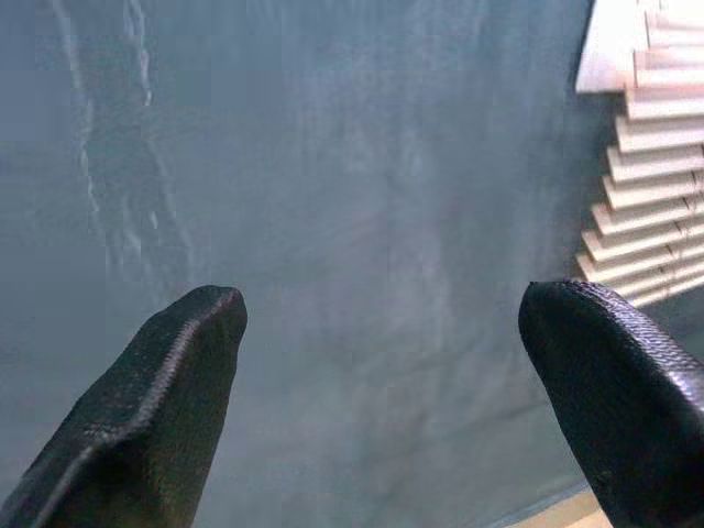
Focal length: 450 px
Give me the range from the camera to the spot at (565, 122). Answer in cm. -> Approx. 41.4cm
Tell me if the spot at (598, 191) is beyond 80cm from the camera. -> No
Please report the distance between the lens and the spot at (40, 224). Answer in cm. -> Approx. 29.3cm
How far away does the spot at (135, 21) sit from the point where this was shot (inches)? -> Approx. 10.3in
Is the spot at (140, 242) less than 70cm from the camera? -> Yes
